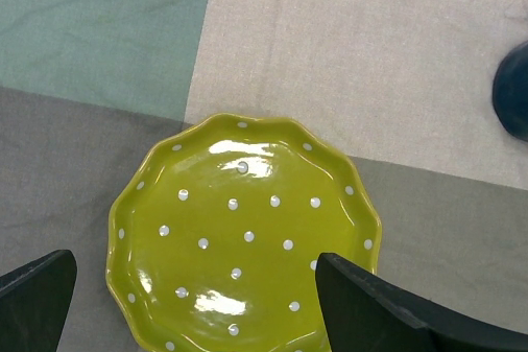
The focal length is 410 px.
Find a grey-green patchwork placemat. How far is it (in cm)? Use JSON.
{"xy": [38, 113], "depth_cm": 28.5}
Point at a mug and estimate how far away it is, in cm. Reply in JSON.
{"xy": [523, 87], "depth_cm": 28.2}
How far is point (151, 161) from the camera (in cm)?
27.6
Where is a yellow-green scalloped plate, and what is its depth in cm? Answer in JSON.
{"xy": [241, 249], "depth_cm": 29.7}
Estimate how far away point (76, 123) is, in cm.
28.8
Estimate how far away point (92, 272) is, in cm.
29.4
